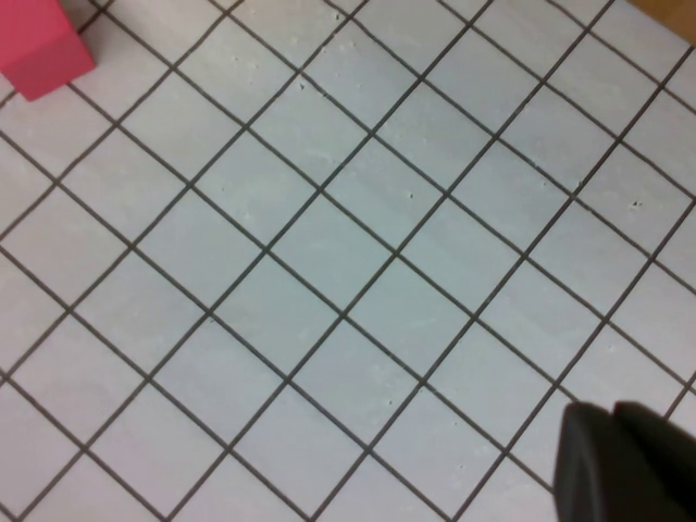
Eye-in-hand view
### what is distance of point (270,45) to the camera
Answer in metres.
0.333 m

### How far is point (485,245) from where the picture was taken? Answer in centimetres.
32.0 cm

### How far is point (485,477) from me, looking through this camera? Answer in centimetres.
29.9 cm

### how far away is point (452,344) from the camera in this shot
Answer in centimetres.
30.9 cm

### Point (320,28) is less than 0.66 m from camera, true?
yes

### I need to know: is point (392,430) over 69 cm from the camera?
no

